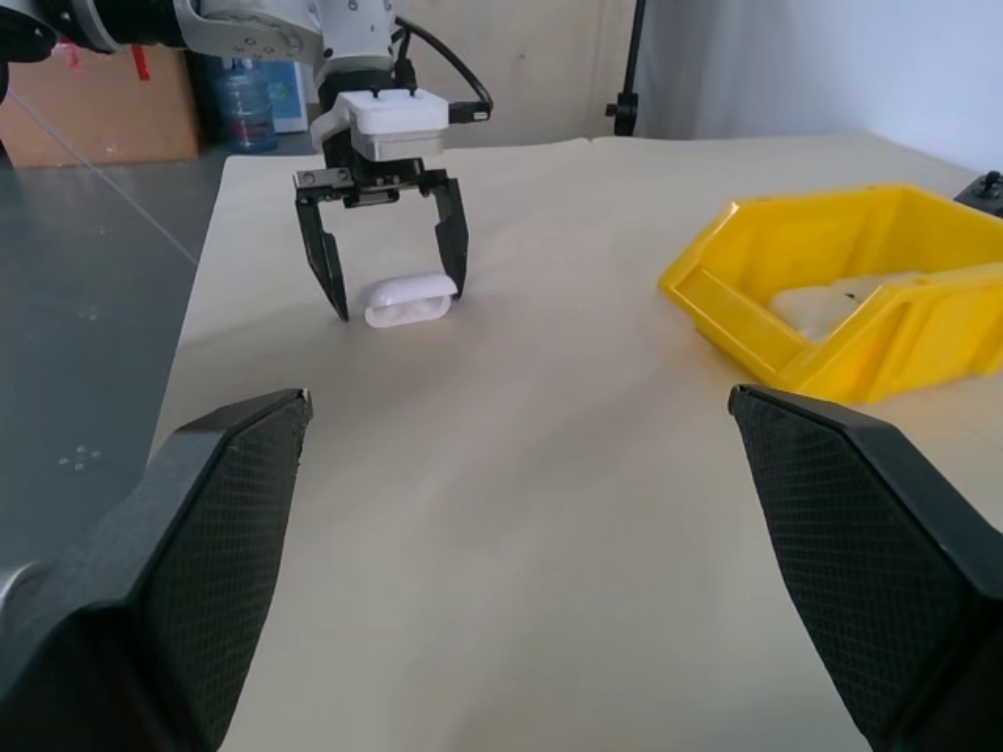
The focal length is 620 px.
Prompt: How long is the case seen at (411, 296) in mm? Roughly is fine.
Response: 59 mm

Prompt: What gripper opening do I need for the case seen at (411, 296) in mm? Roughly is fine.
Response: 30 mm

